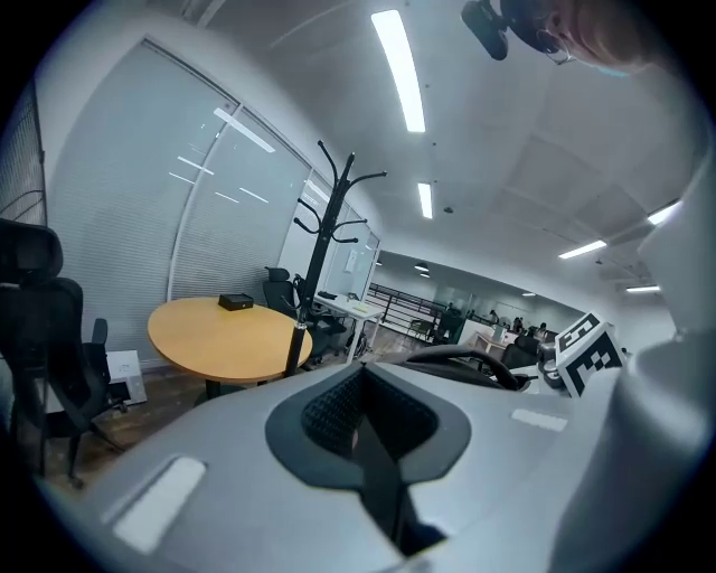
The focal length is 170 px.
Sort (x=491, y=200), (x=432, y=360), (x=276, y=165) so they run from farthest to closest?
(x=491, y=200)
(x=276, y=165)
(x=432, y=360)

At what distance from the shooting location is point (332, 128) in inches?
71.48

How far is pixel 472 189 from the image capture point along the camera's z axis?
2.726 m

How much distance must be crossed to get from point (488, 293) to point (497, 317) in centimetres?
76.0

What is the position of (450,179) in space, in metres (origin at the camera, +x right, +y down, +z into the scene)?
(1.739, -1.987, 2.717)

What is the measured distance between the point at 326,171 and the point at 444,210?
6.844 feet

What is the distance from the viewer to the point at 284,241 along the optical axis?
182.2cm

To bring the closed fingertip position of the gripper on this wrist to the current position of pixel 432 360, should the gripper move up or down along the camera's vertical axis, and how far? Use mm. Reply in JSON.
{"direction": "down", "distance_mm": 53}

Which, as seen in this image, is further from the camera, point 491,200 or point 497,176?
point 491,200

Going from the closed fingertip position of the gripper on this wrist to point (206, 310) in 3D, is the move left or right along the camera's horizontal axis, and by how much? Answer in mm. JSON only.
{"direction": "left", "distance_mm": 1003}

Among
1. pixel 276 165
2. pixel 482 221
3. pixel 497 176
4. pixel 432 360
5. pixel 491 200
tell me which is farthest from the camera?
pixel 482 221

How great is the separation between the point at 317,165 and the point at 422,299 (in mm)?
4331

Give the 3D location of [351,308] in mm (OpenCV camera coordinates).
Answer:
(-112, 364, 2381)

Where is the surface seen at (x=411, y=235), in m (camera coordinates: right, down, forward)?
(1.357, -1.250, 4.259)

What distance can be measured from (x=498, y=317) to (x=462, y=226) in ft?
9.635

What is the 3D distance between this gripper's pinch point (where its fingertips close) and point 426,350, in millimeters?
143

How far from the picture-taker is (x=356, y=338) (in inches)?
85.12

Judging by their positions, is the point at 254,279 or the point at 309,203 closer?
the point at 254,279

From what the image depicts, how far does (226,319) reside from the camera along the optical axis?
2.884 feet

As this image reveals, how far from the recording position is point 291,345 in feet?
2.126

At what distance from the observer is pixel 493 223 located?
3300mm

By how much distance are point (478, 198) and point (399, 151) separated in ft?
6.300

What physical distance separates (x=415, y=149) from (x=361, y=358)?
3.491m

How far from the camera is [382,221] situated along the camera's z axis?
4.235 meters

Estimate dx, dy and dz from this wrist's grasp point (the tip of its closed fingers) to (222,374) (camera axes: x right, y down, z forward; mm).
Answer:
(-506, 279, 356)

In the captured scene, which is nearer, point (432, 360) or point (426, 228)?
point (432, 360)

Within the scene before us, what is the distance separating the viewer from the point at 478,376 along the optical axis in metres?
0.163
